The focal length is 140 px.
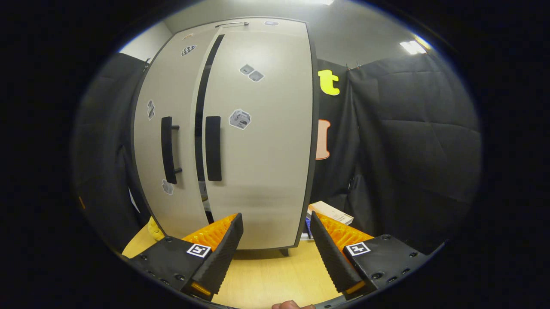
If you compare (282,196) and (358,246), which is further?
(282,196)

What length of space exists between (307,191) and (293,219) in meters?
0.11

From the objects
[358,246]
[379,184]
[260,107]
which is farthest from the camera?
[379,184]

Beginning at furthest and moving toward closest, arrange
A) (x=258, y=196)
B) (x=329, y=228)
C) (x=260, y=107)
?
(x=258, y=196) → (x=260, y=107) → (x=329, y=228)

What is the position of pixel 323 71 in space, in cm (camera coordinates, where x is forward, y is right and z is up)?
(83.8, 38.1, 78.8)

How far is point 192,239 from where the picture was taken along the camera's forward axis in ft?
0.26

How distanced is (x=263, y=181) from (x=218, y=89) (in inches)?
9.83

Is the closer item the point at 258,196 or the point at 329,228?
the point at 329,228

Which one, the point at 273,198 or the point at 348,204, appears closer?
the point at 273,198

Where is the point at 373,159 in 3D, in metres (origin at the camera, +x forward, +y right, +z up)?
(0.775, 0.676, -0.016)

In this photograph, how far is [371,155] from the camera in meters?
0.79

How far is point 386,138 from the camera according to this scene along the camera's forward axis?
63.6 cm

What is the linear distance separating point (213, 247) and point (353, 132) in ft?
3.65

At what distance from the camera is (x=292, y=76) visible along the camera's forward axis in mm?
266

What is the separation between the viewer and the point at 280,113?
10.95 inches

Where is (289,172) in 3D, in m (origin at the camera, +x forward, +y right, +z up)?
(0.318, 0.033, -0.039)

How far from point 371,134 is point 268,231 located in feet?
2.98

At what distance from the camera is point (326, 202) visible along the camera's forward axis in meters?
1.02

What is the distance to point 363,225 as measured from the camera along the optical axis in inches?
30.64

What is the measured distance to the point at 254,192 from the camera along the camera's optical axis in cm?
30.6

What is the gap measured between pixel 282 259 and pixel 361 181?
0.85 metres

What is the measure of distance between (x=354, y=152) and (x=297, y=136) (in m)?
0.84

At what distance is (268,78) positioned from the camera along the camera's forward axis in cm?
25.1
